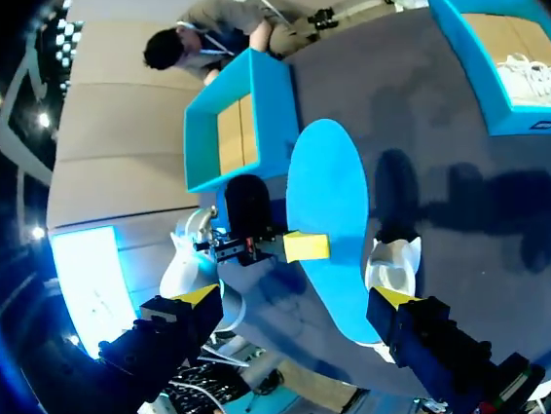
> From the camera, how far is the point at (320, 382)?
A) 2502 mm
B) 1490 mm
B) 1490 mm
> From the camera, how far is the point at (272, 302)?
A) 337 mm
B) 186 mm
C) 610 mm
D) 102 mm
C) 610 mm
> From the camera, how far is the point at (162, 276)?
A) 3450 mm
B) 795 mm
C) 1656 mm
C) 1656 mm
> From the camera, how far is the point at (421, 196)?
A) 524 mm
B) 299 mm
B) 299 mm
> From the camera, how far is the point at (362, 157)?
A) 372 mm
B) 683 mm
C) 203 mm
A) 372 mm
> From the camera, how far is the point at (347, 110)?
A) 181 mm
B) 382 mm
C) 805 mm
B) 382 mm
